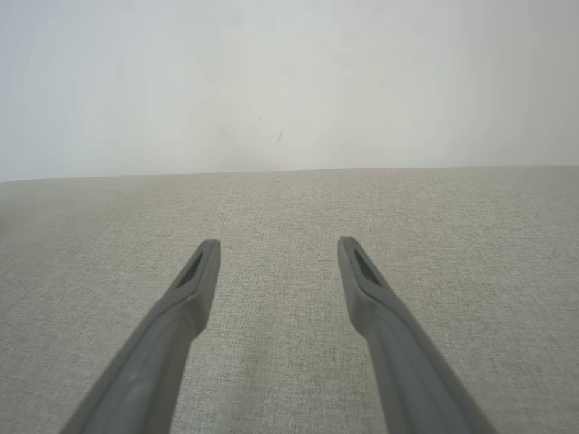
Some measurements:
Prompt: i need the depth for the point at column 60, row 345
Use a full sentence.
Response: In this image, the depth of the point at column 60, row 345 is roughly 17.4 cm.

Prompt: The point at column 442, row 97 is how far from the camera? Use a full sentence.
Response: Relative to the camera, the point at column 442, row 97 sits at a depth of 48.0 cm.

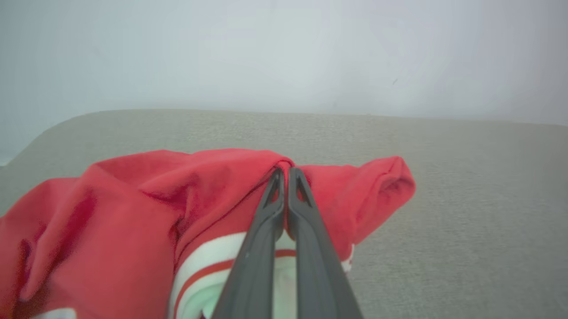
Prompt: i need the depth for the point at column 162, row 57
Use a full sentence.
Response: In this image, the depth of the point at column 162, row 57 is roughly 41.1 cm.

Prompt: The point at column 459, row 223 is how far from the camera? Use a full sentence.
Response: Relative to the camera, the point at column 459, row 223 sits at a depth of 22.1 cm.

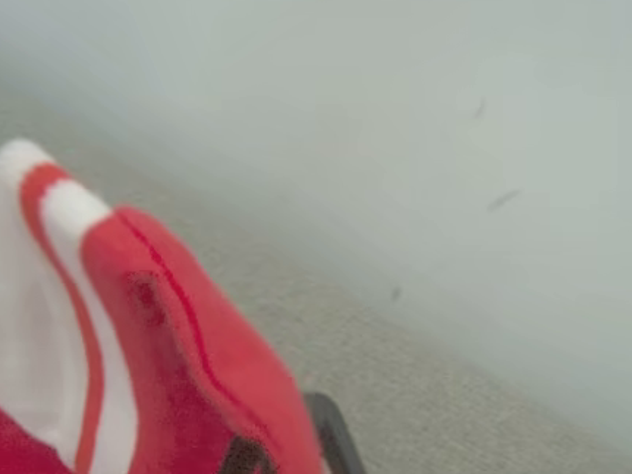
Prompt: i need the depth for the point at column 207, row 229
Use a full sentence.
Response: In this image, the depth of the point at column 207, row 229 is roughly 30.4 cm.

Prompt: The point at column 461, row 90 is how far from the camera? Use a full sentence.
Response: Relative to the camera, the point at column 461, row 90 sits at a depth of 41.4 cm.

